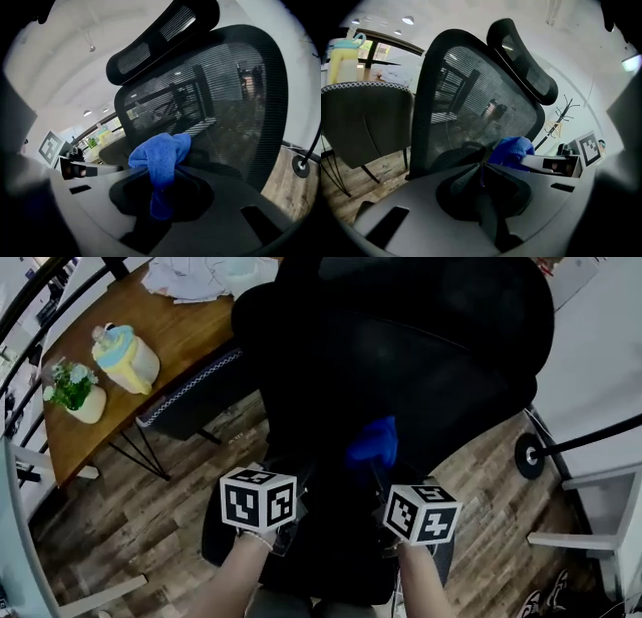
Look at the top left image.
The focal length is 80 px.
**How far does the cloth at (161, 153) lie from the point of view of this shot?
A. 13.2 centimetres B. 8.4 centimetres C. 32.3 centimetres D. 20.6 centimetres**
B.

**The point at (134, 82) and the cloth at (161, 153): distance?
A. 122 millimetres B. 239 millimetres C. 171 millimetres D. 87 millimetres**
B.

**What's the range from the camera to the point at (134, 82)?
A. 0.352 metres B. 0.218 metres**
B.

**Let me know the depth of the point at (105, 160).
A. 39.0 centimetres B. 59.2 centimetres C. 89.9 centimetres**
A.

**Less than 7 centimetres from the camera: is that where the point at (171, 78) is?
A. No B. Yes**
A.

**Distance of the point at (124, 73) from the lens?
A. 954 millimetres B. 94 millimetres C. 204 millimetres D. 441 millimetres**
C.

